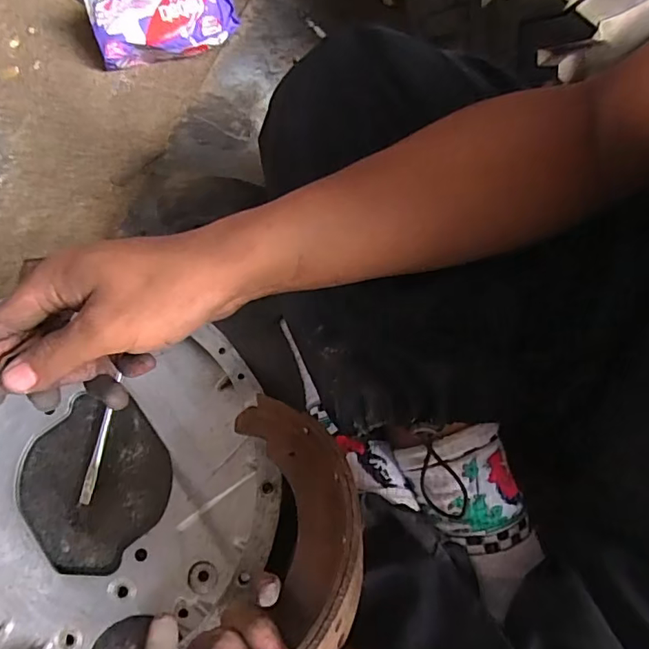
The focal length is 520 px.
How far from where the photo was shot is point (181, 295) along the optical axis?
255 mm

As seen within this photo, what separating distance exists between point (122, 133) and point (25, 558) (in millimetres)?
460

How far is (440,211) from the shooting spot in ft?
0.99

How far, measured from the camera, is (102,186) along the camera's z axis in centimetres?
57.1

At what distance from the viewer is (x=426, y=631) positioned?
323mm

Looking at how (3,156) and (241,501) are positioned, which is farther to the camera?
(3,156)

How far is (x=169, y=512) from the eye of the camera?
0.47 metres

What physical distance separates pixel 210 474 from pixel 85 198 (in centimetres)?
33.2

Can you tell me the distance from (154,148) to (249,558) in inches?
17.65

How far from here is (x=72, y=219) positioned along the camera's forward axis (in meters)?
0.55

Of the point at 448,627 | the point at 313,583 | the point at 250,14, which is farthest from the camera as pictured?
the point at 250,14

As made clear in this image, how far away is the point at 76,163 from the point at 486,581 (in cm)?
57.7

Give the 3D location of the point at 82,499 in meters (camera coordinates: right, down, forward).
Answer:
(-0.229, 0.165, 0.471)

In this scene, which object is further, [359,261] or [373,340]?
[373,340]

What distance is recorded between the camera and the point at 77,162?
57.3 cm

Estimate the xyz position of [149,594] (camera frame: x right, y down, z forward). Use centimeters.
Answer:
(-15.9, 24.4, 45.5)

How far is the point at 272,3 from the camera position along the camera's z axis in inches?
25.70

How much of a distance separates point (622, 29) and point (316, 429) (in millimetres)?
390

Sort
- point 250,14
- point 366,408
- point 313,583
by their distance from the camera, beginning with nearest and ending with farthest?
point 313,583 → point 366,408 → point 250,14

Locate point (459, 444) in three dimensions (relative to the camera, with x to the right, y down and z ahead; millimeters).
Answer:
(101, 91, 397)

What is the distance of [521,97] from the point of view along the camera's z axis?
329 mm

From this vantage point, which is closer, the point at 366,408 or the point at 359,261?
the point at 359,261

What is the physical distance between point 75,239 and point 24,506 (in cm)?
27.7
